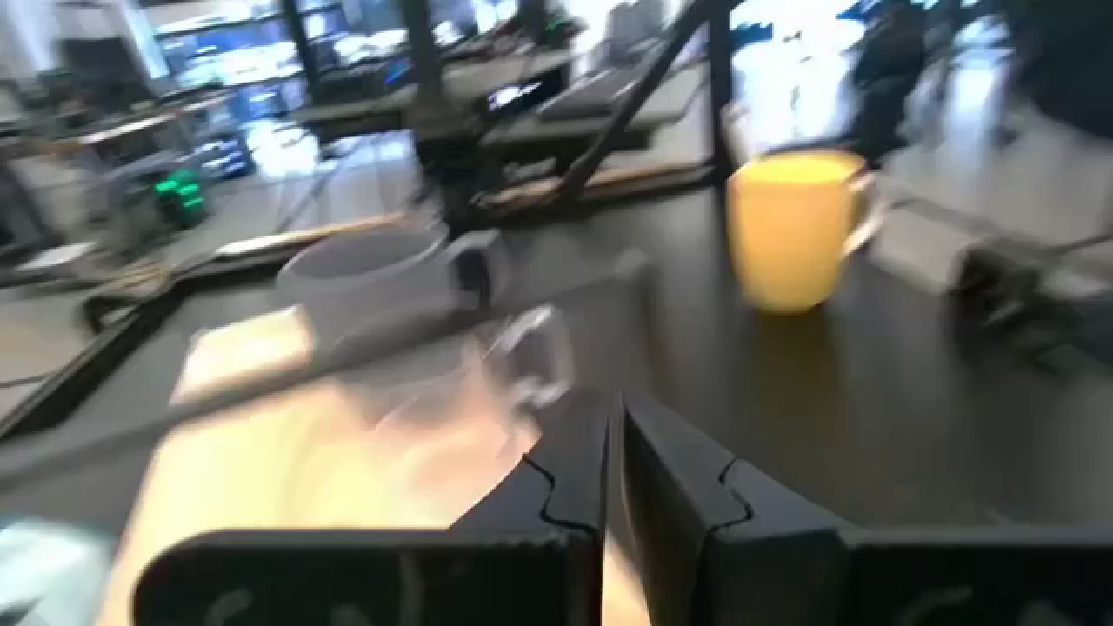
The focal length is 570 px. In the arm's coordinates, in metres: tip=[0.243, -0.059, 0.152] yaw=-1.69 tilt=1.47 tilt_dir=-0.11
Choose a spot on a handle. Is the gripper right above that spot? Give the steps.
Handle: pixel (863, 183)
Spot straight below the gripper: below the picture
Gap right in the picture ≈ 0.219 m
Gap up in the picture ≈ 0.347 m
Picture right, in the arm's axes = (cos(yaw), sin(yaw)) = (cos(-1.69), sin(-1.69)) = (-0.119, -0.993)
Picture up, in the arm's axes = (-sin(yaw), cos(yaw)) = (0.993, -0.119)
Move = gap right · picture right + gap up · picture up = 0.219 · (-0.119, -0.993) + 0.347 · (0.993, -0.119) = (0.319, -0.259) m
New position = tip + move = (0.243, -0.059) + (0.319, -0.259) = (0.562, -0.318) m
Distance to move = √(0.319² + (-0.259)²) = 0.411 m
Lined up (within 0.02 m)? 0.411 ≥ 0.02, so no
